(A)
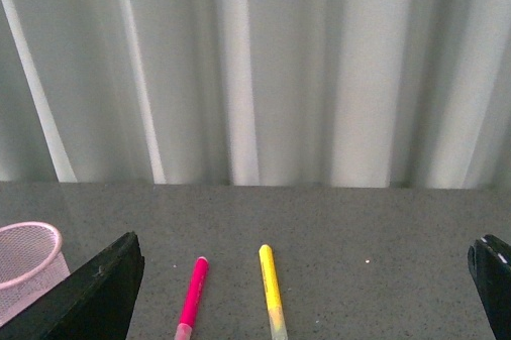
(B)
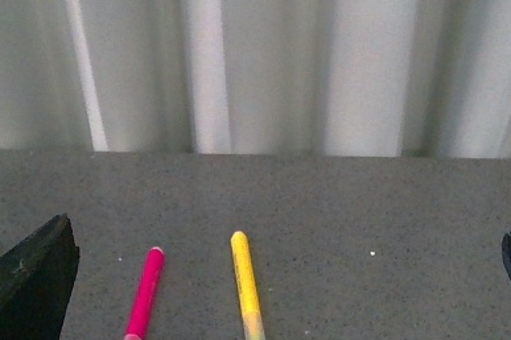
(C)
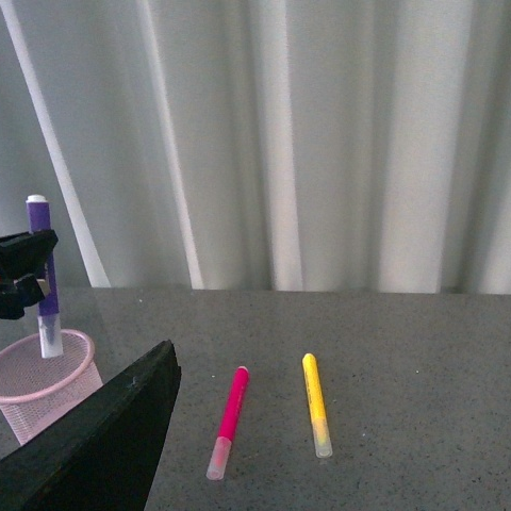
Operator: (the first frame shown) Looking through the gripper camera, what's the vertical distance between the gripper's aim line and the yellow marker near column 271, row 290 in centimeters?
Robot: down: 28.3
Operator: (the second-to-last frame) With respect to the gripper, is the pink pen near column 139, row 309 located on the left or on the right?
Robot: left
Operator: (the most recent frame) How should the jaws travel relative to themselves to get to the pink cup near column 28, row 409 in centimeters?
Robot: left: 23.0, down: 19.6, forward: 15.0
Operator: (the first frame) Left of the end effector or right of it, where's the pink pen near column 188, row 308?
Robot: left
